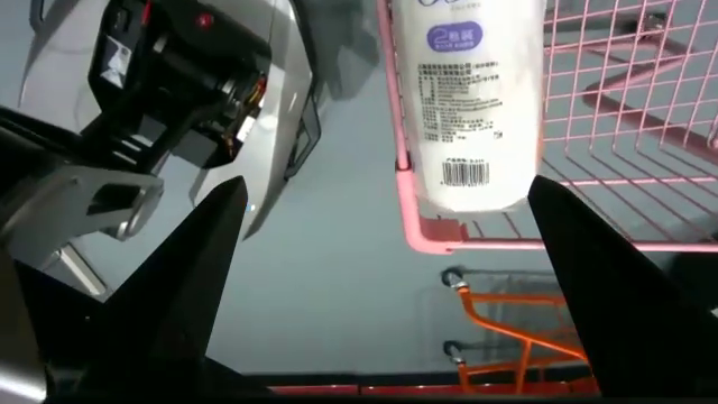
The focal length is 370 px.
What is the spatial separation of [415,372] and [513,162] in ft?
5.925

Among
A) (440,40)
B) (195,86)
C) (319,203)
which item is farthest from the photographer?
(319,203)

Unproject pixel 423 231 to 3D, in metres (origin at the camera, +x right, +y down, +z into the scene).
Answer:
(0.051, 0.021, 0.281)

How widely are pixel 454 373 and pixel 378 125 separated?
1379 mm

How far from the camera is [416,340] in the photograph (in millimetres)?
1597

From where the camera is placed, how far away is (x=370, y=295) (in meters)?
1.401

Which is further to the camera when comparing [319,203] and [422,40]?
[319,203]

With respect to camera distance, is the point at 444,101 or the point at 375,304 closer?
the point at 444,101

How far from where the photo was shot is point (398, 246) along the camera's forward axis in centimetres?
121.5

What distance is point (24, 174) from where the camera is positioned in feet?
0.782

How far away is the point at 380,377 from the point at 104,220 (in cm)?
178.6

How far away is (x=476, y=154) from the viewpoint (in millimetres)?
197

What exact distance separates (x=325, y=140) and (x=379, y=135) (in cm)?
14.1

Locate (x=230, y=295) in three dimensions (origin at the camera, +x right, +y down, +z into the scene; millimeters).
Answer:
(-497, 363, 1462)

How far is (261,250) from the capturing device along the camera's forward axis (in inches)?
49.84

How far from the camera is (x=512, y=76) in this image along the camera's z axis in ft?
0.575

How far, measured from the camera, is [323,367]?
1.814m

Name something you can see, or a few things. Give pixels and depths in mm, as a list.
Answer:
- purple label [456, 37]: 166 mm
